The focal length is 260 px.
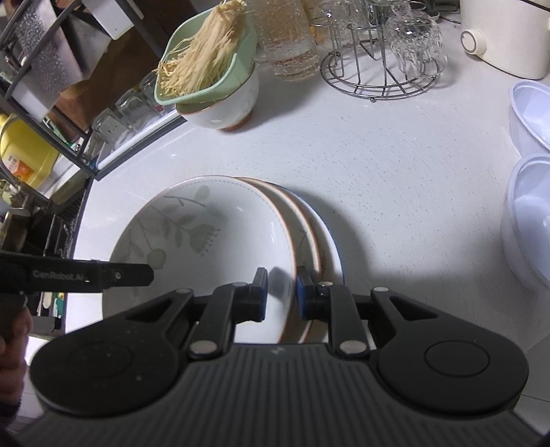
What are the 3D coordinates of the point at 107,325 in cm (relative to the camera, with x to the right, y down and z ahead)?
(-5.1, 3.4, 5.8)

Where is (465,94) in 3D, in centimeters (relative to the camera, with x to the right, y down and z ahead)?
(22.5, -14.3, 22.2)

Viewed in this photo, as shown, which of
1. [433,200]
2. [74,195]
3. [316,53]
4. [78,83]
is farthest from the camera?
[74,195]

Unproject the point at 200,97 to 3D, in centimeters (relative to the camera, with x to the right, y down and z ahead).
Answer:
(-8.3, -12.3, 24.3)

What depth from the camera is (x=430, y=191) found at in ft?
0.636

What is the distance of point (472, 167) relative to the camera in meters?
0.186

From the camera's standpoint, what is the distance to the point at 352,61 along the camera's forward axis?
31.1 centimetres

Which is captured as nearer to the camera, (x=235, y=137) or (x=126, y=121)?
(x=235, y=137)

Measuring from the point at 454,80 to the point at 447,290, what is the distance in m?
0.262

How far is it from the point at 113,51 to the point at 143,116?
0.147 meters

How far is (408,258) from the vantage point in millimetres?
177

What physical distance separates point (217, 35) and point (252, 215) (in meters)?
0.184

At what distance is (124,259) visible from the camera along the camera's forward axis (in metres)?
0.185

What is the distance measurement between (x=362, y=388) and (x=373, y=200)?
0.615 feet

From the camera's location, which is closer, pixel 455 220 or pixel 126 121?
pixel 455 220

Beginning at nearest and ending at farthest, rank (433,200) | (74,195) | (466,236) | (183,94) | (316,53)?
(466,236), (433,200), (183,94), (316,53), (74,195)

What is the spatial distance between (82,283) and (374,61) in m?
0.407

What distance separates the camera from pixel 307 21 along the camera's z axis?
27.0 centimetres

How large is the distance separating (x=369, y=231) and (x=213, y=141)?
23.7 cm

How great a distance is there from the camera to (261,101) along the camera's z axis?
0.336 m

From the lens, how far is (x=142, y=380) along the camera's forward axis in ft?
0.134

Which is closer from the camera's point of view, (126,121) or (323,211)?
(323,211)

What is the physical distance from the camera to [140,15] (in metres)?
0.252
